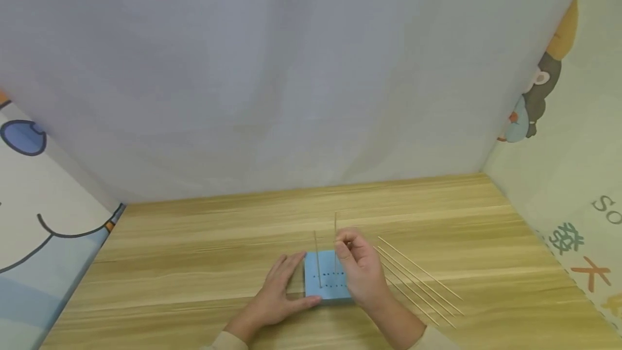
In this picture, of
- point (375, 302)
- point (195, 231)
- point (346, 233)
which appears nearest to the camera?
point (375, 302)

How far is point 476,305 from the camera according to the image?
0.446 metres

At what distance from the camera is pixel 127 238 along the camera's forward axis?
61.6cm

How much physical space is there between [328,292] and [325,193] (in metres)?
0.285

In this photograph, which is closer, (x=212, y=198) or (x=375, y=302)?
(x=375, y=302)

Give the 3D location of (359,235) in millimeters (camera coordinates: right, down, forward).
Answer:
(67, 100, 377)

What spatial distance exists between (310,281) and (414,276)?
0.698 feet

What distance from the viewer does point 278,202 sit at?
65.3cm

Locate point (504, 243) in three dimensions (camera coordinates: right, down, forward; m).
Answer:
(0.405, 0.160, 0.528)

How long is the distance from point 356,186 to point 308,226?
186 mm

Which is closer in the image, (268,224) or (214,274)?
(214,274)

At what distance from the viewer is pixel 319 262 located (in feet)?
1.587

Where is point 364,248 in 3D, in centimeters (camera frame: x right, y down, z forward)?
(7.2, 11.8, 36.1)

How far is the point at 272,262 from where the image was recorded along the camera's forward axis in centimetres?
53.7

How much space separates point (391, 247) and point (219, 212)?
0.438 m

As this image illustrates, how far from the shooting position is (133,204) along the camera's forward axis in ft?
2.297

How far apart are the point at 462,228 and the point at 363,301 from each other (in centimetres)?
35.1

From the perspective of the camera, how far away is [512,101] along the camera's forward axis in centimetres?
55.4

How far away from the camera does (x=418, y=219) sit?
1.900ft

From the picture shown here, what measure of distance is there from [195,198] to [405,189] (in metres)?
0.579

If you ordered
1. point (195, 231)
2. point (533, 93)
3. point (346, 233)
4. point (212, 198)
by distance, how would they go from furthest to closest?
point (212, 198), point (195, 231), point (533, 93), point (346, 233)

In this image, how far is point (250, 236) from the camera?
59.0cm

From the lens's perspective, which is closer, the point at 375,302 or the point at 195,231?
the point at 375,302
